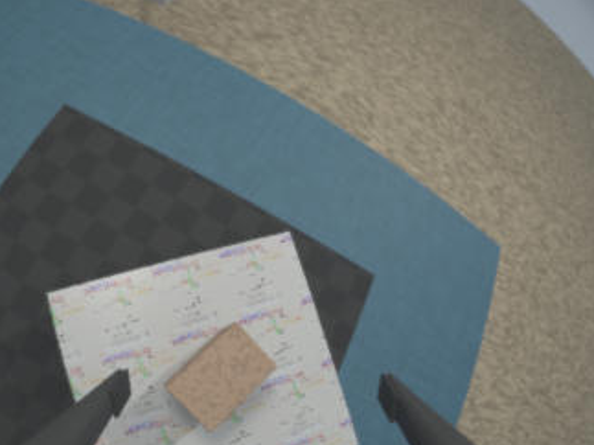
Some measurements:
Operator: The surface at 22,67: lateral and vertical shift needed to align the TCP? Report lengths in mm. No need to be exact.
Robot: Go 259 mm to the left and 226 mm up.
Operator: can u tell if the box at 164,337 is left or right of gripper
Robot: Hmm, left.
Operator: What side-to-side motion aligns the claw with the box at 219,376? Report lengths in mm. No need to be exact.
Robot: From here, 22 mm to the left.
Operator: How far must you still advance to be level with the box at 219,376? Report lengths in mm. No need to be exact.
Robot: I'd say 78 mm.
